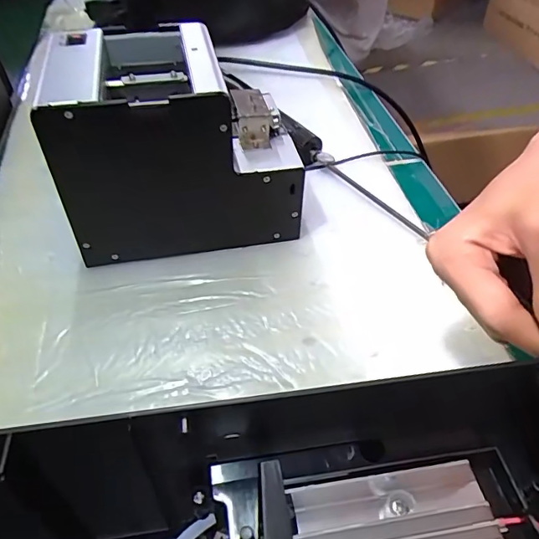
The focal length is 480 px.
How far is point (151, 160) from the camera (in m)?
0.329
